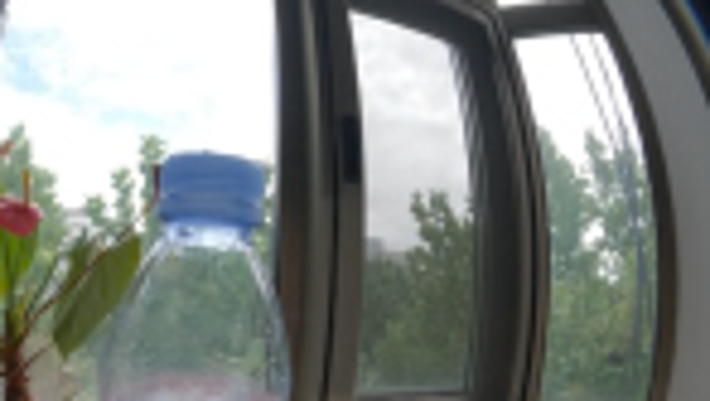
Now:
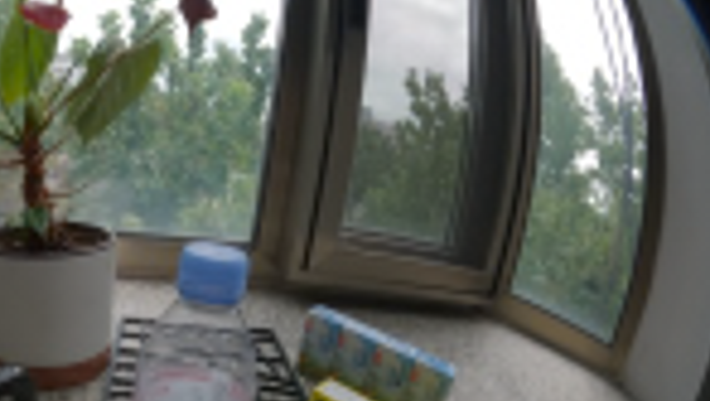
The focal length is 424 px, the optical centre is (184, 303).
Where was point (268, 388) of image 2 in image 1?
out of view
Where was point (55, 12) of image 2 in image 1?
[24, 211]
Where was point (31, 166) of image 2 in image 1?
[11, 379]
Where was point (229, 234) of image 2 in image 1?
out of view
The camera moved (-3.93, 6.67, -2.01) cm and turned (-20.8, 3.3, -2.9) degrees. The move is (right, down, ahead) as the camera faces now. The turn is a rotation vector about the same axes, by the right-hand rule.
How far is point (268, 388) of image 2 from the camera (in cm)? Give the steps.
In image 1: out of view, so can't triangulate
Depth ≈ 49.4 cm
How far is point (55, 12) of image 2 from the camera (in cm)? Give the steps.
In image 1: (24, 211)
Lens distortion: too large to triangulate
Depth ≈ 33.2 cm
